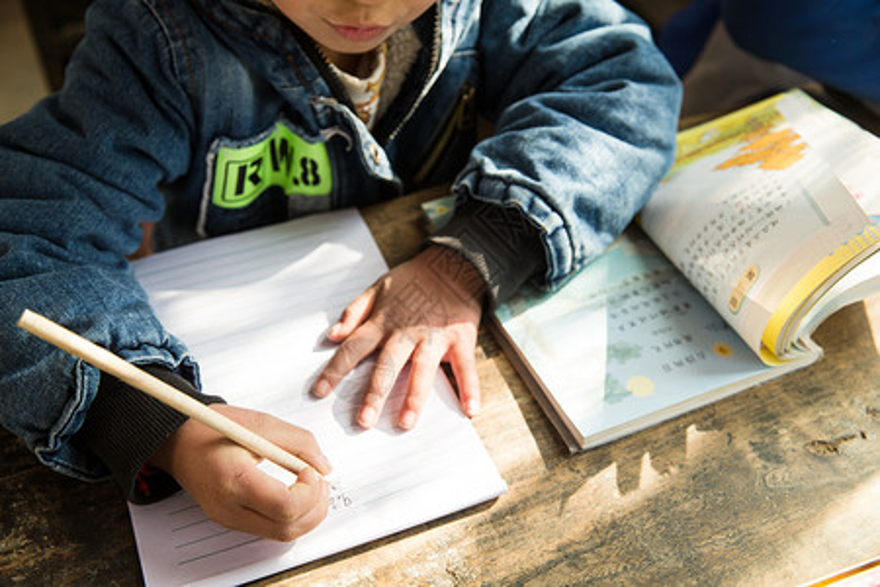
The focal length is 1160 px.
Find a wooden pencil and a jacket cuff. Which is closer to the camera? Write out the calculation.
Wooden pencil: at (155, 388), depth ≈ 52.1 cm
Jacket cuff: at (135, 433), depth ≈ 60.4 cm
Depths: 52.1 < 60.4
Answer: wooden pencil
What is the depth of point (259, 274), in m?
0.729
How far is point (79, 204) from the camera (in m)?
0.668
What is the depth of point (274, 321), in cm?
69.5
